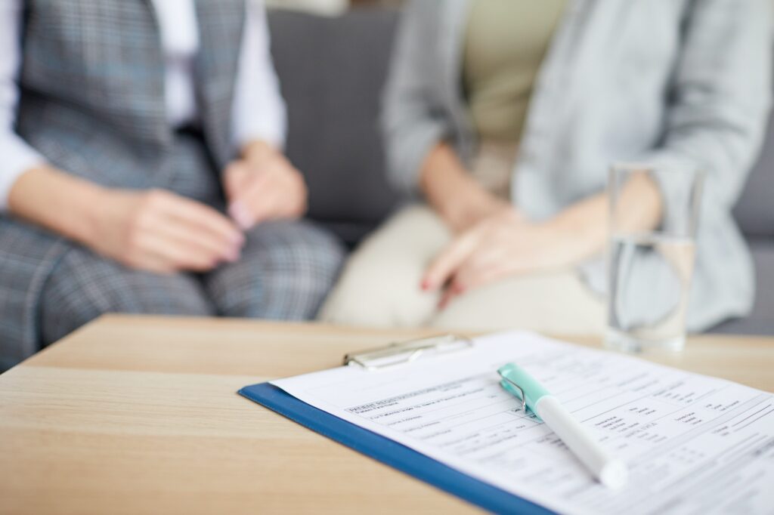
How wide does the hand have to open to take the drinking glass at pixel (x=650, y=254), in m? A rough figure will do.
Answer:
0.07
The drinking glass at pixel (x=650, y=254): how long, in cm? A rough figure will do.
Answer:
16
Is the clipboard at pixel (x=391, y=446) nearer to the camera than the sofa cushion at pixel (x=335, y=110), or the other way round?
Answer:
clipboard
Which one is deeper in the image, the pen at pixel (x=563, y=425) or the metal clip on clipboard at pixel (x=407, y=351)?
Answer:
metal clip on clipboard
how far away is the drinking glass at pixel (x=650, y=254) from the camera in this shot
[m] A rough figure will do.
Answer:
0.84
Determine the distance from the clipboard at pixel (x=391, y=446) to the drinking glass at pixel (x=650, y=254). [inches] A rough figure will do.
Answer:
14
